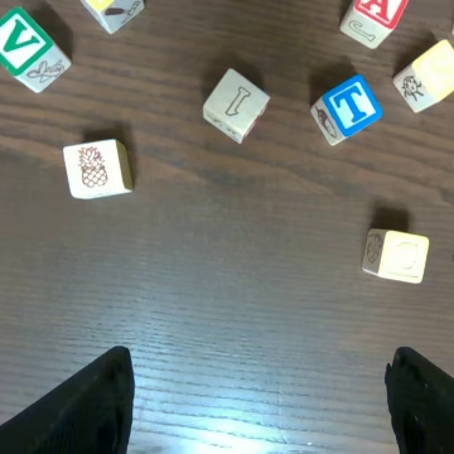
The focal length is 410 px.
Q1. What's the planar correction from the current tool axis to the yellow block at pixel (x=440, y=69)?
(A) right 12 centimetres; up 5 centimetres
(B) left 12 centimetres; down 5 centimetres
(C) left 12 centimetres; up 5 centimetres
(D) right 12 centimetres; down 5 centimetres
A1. A

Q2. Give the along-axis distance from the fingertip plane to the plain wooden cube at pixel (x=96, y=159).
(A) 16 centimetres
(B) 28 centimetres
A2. A

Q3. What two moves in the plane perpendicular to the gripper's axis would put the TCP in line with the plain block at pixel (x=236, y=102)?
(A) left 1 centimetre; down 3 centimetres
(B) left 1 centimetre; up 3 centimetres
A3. B

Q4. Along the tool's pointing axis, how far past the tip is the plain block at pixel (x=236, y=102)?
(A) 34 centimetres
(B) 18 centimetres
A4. B

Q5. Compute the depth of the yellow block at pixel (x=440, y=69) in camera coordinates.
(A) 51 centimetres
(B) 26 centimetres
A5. B

